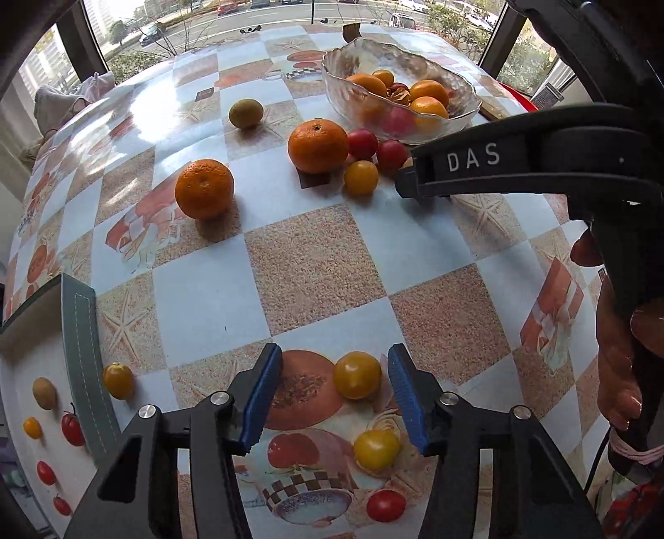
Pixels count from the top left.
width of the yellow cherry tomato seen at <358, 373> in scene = 2 centimeters
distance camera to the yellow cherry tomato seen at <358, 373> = 11 centimeters
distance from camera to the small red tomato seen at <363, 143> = 15 centimeters
